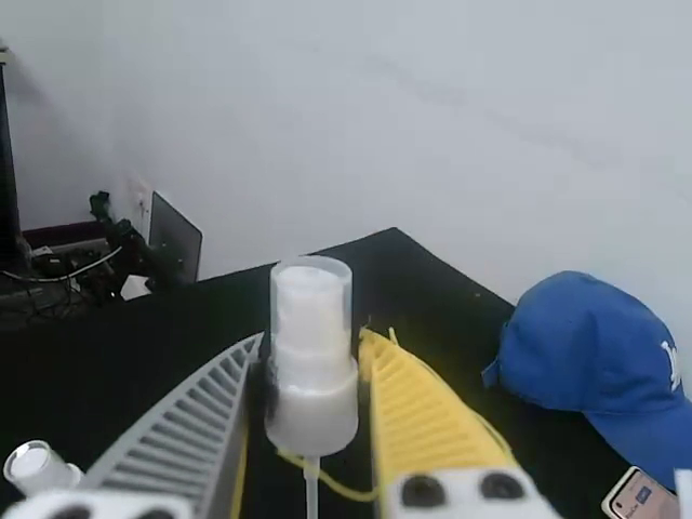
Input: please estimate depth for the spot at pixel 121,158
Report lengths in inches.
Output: 65.6in.
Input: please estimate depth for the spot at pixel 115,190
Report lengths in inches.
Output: 69.9in.
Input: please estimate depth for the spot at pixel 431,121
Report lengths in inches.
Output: 28.6in.
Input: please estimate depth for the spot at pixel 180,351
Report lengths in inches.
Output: 18.9in.
